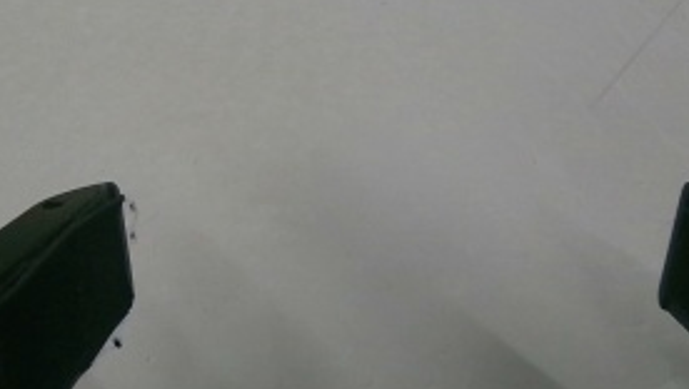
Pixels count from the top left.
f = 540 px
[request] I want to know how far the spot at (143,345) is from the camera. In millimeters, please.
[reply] 123 mm
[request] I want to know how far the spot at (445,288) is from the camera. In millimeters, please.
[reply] 129 mm
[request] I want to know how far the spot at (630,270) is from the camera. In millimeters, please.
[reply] 130 mm
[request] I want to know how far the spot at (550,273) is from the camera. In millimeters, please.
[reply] 130 mm
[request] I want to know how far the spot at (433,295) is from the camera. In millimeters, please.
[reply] 128 mm
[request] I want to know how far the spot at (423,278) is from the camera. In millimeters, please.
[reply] 130 mm
